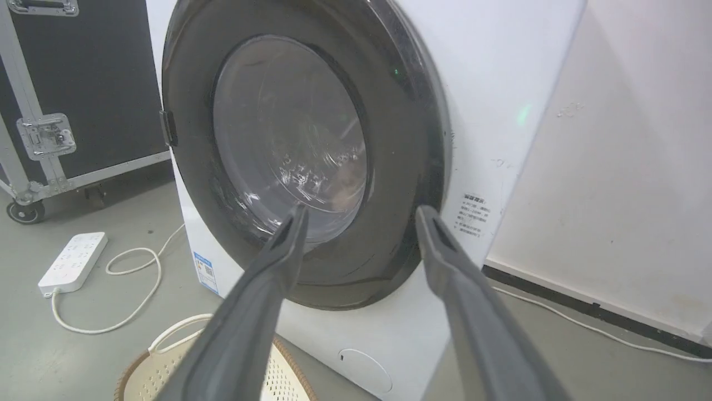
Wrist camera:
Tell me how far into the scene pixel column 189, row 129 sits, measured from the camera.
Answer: Approx. 466 millimeters.
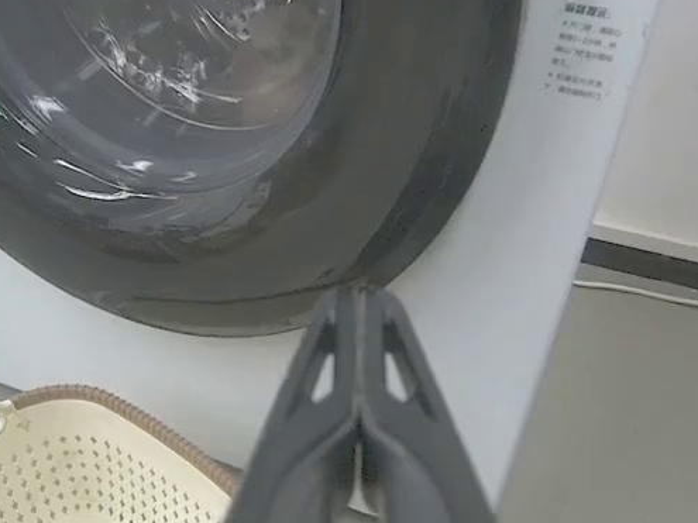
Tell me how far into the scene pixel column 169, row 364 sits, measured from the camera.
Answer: Approx. 607 millimeters.
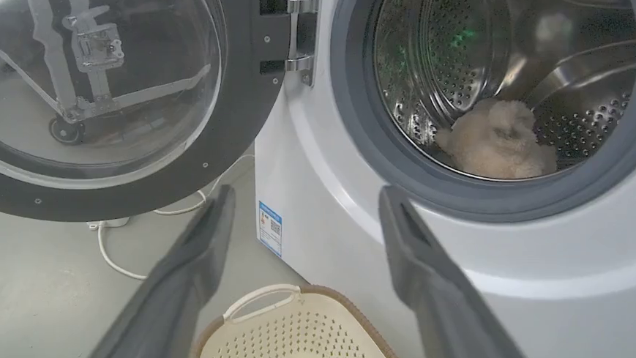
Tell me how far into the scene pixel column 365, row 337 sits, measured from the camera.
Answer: Approx. 498 millimeters.
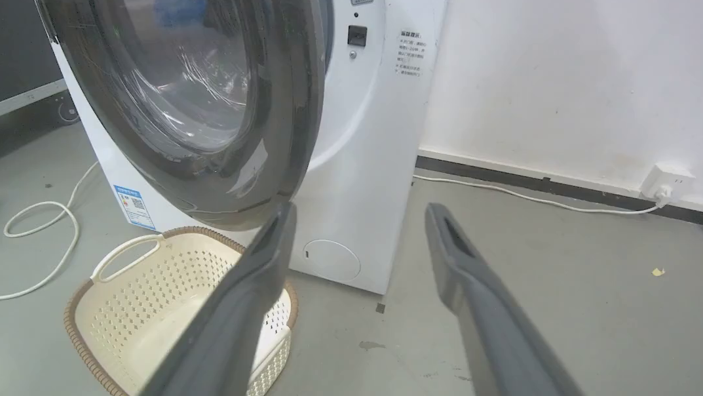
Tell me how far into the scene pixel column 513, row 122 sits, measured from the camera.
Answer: Approx. 890 millimeters.
